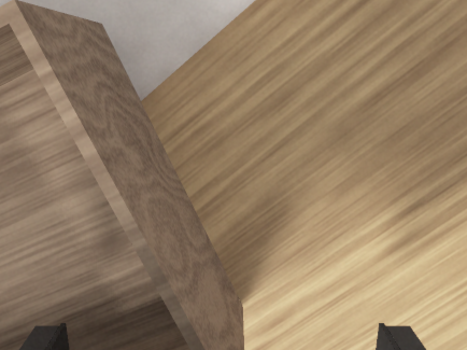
Moving straight along its axis, the tool tip reaches the level of the bin at (44, 237) after 0.030 m.
Moving straight along its axis, the tool tip reaches the level of the spot at pixel (58, 233) after 0.030 m.
Moving straight along its axis, the tool tip reaches the level of the spot at pixel (108, 223) after 0.029 m.
Moving straight along its axis, the tool tip reaches the level of the spot at pixel (323, 317) after 0.030 m.
